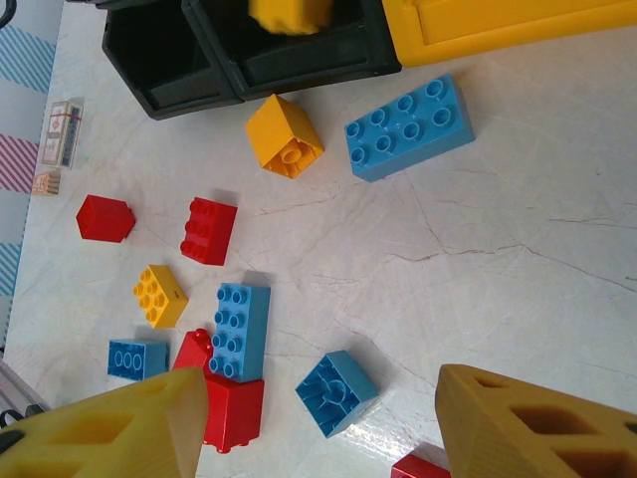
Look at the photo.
If the camera may only move in a straight line, which of the small blue brick at pixel x=336, y=390 or the red lego at pixel x=105, y=219 is the shorter trip to bump? the small blue brick
In which direction, rightward or leftward from the camera, would a sideways sweep of the long blue lego at pixel x=425, y=123 bring it into contact with the red lego at pixel x=105, y=219? leftward
With +z pointing forward from the camera, does the long blue lego at pixel x=425, y=123 have the lesser z coordinate compared with the red lego at pixel x=105, y=219? yes
When the gripper slides sideways to push the red lego at pixel x=105, y=219, which side of the gripper leads, right or left, from the camera's view? left
